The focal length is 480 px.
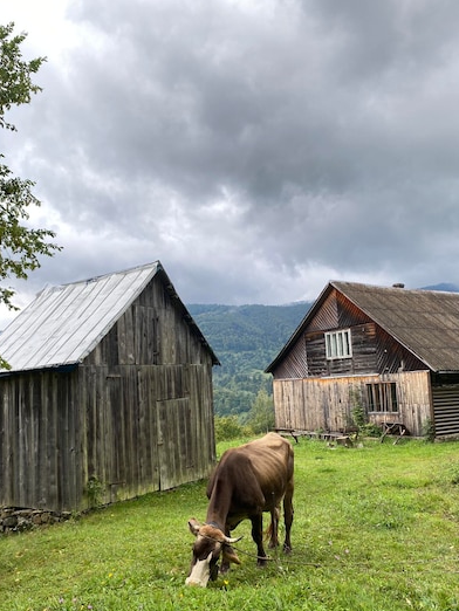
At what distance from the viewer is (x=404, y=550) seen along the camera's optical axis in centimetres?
756

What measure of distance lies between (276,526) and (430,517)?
12.3 ft

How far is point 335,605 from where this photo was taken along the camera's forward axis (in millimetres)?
5088

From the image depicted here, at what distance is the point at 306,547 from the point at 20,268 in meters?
6.81

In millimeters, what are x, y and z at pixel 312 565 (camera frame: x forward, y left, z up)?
(6815, -1179, -3730)

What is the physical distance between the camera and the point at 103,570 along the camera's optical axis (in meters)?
7.19

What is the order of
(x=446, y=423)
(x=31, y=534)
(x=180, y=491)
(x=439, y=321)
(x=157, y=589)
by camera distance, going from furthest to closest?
(x=439, y=321)
(x=446, y=423)
(x=180, y=491)
(x=31, y=534)
(x=157, y=589)

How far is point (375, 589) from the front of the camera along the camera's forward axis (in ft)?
18.2

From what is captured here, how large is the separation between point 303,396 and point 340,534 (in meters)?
22.4

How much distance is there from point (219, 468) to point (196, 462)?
10385 millimetres

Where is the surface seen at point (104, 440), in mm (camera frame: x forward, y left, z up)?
(13785, 3623, -3933)

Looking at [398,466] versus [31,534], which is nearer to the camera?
[31,534]

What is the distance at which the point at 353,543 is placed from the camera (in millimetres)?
7923

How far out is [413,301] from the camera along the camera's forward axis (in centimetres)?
3165

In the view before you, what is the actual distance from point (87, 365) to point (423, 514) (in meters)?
9.28

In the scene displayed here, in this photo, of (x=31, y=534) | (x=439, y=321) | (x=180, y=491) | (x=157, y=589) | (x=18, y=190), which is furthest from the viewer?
(x=439, y=321)

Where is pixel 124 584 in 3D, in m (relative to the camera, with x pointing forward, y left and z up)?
(6.23, 1.39, -3.71)

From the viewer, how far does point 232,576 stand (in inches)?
250

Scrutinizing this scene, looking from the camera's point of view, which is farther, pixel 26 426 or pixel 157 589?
pixel 26 426

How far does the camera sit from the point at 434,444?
22764 mm

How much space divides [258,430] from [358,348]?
112ft

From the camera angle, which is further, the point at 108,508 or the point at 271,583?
the point at 108,508

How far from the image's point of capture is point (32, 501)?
13.8 metres
